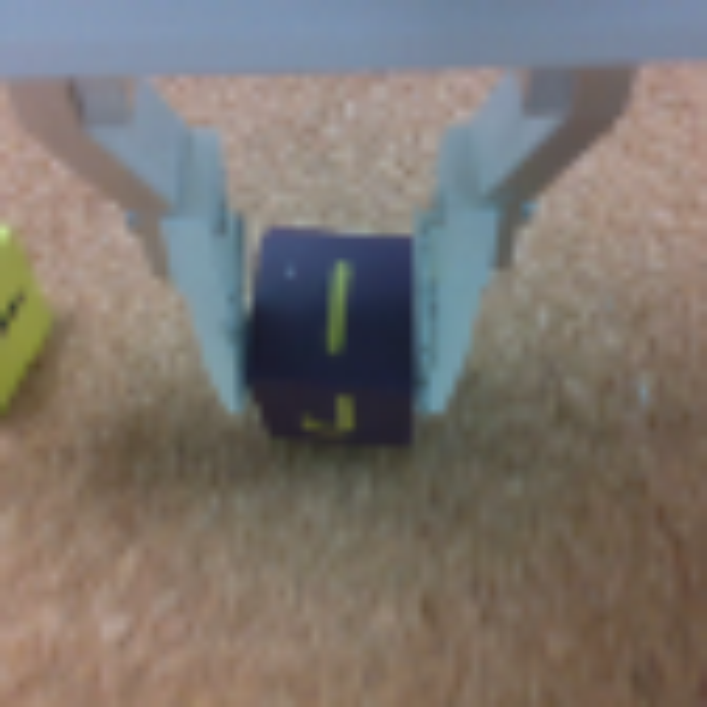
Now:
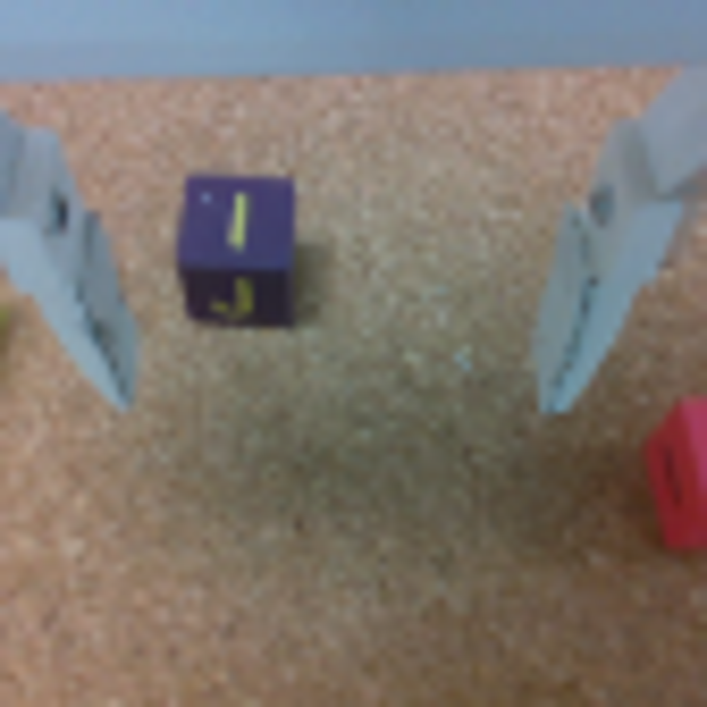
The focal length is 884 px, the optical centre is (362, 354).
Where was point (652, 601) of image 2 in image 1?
out of view
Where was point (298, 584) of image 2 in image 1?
[429, 688]
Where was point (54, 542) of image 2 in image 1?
[92, 610]
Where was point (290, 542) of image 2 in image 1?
[416, 626]
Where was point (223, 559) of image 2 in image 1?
[321, 645]
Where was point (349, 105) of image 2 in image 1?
[478, 103]
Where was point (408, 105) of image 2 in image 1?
hidden
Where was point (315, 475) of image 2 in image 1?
[449, 534]
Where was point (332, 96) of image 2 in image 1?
[458, 95]
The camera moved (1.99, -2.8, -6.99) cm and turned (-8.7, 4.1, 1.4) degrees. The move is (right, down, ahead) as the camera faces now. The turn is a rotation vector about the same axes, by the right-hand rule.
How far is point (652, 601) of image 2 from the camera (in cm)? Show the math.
Match in image 1: out of view, so can't triangulate
Estimated depth ≈ 26.0 cm
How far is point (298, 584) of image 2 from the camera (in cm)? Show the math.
Match in image 1: (429, 688)
Lens distortion: small
Without the rotation = (429, 688) rotated by (8.7, -4.1, -1.4) degrees = (370, 540)
Parallax in x = 370 - 298 = 72 px
Pixels from centre = 370 - 362 = 8 px
Depth = (focal length * move right - pixels from centre * move ahead) / parallax = (884 * 1.99 - 8 * (-6.99)) / 72 = (1759.16 - (-55.92)) / 72 = 1815.08 / 72 = 25.2 cm
